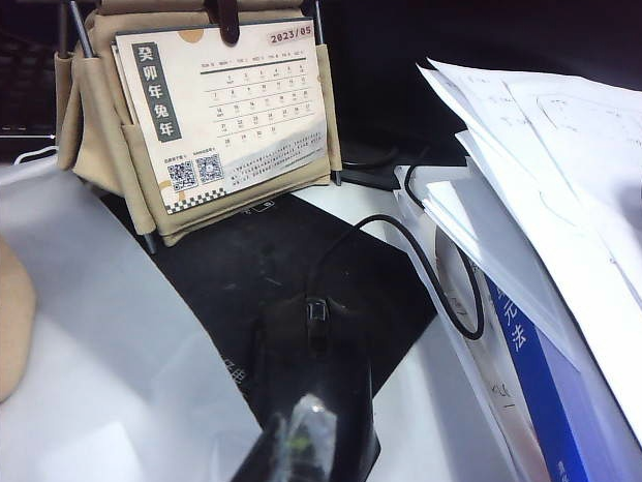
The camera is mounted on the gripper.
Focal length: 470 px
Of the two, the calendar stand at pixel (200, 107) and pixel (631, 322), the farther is the calendar stand at pixel (200, 107).
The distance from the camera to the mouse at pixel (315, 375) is 8.6 inches.
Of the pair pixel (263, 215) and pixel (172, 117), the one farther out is pixel (263, 215).
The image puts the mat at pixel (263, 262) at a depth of 13.2 inches.
